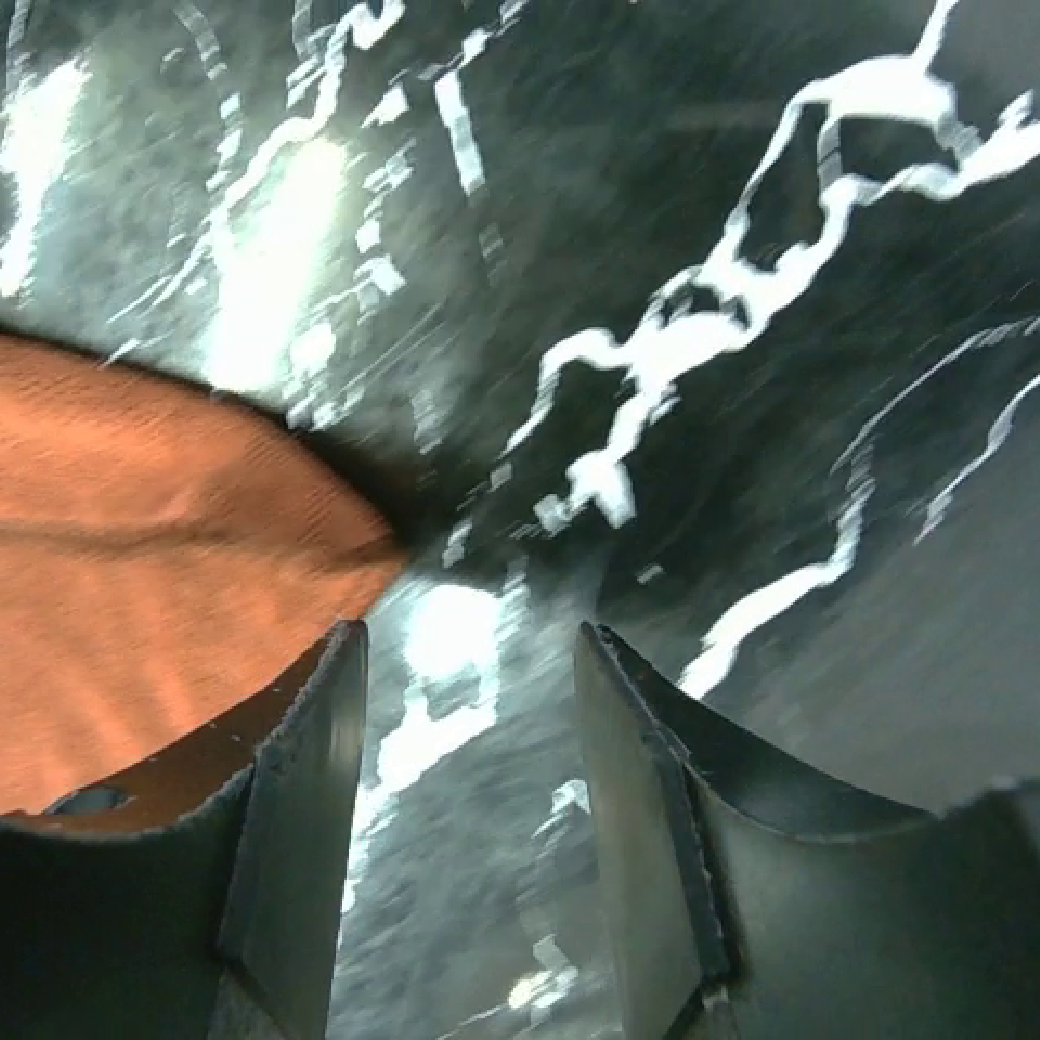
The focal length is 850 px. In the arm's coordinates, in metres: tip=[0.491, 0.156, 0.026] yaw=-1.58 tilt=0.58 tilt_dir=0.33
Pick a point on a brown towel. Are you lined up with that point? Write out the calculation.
Brown towel: pixel (48, 557)
Going straight down, the gripper lands at: (487, 604)
Error right in the picture ≈ -0.097 m
Error up in the picture ≈ 0.003 m
Picture right, in the arm's axes = (cos(yaw), sin(yaw)) = (cos(-1.58), sin(-1.58)) = (-0.009, -1.000)
Picture up, in the arm's axes = (-sin(yaw), cos(yaw)) = (1.000, -0.009)
Move = error right × picture right + error up × picture up = -0.097 × (-0.009, -1.000) + 0.003 × (1.000, -0.009) = (0.004, 0.097) m
New position = tip + move = (0.491, 0.156) + (0.004, 0.097) = (0.495, 0.253) m
Length of the move = √(0.004² + 0.097²) = 0.097 m
Lined up (within 0.02 m)? 0.097 ≥ 0.02, so no
